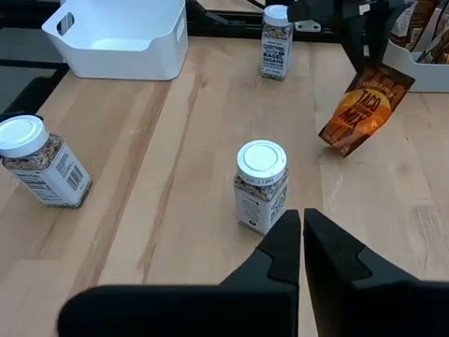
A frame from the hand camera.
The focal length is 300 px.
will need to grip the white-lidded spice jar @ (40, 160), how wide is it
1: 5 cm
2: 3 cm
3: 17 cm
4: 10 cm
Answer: 1
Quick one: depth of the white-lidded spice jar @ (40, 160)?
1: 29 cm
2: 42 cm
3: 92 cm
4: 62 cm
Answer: 1
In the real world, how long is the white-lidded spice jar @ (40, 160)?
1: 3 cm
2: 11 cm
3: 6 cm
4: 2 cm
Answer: 2
